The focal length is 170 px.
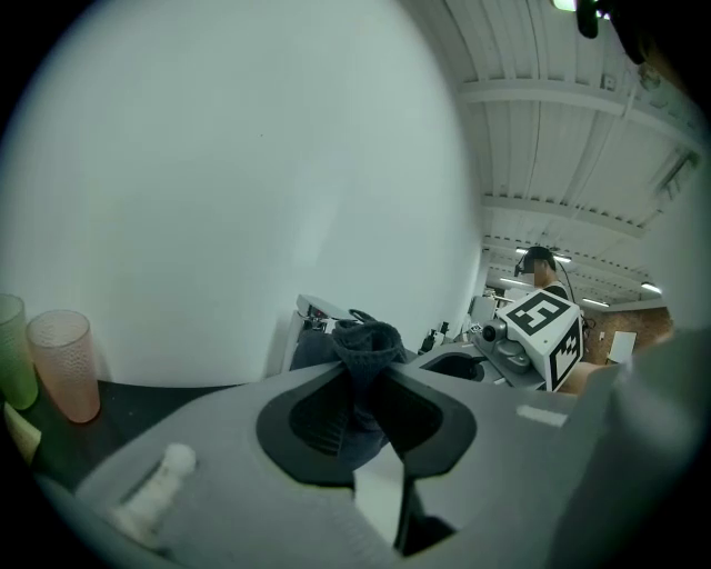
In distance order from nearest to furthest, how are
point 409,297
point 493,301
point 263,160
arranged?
point 263,160 → point 409,297 → point 493,301

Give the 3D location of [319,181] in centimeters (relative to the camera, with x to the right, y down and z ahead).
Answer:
(-6.6, -17.5, 26.4)

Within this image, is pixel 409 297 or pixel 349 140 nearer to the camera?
pixel 349 140

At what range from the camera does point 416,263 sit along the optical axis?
626mm

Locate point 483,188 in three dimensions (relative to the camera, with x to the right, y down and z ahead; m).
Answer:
(2.008, -1.481, 2.082)

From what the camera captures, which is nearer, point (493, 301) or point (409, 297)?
point (409, 297)

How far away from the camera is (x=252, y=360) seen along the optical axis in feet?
0.784

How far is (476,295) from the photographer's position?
3853mm

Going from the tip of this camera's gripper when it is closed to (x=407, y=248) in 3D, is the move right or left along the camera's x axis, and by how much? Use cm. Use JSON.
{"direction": "right", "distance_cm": 16.1}

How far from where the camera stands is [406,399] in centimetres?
7.5

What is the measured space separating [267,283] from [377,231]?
287mm

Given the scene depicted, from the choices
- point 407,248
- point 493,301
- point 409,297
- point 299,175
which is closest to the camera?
point 299,175

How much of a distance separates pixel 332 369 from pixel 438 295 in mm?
1035

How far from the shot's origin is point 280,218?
0.233 m

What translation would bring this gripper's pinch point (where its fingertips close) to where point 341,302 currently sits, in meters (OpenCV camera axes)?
(-0.042, -0.006, 0.261)

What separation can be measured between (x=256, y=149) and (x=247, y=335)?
0.272 m

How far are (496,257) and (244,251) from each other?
610.0 centimetres

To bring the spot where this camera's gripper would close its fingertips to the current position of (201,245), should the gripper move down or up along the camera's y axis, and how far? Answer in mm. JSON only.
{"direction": "up", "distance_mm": 98}

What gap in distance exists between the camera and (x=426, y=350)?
3.074 ft

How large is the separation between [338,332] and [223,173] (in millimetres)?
234

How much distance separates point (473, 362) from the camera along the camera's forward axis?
6.03 inches

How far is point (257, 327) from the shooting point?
23.9 cm

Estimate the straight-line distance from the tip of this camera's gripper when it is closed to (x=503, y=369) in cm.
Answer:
13.8

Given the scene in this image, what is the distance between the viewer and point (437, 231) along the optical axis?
750 mm

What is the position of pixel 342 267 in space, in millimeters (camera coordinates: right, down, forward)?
(-30, -30, 351)

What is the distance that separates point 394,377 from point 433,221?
2.503 feet

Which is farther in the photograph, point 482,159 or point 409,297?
point 482,159
